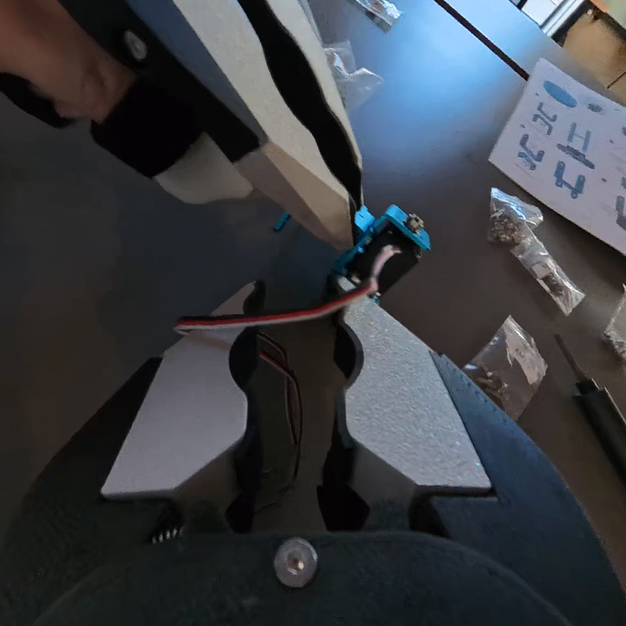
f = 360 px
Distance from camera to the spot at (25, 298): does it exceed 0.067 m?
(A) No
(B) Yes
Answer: (B)
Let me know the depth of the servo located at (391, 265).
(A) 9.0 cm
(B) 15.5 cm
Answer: (B)
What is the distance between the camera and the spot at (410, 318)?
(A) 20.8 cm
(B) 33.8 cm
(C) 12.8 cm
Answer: (A)
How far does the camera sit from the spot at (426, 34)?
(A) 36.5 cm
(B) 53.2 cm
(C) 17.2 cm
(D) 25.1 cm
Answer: (A)
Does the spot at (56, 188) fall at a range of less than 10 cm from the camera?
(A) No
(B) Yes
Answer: (A)
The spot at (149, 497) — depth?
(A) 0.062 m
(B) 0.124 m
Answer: (A)
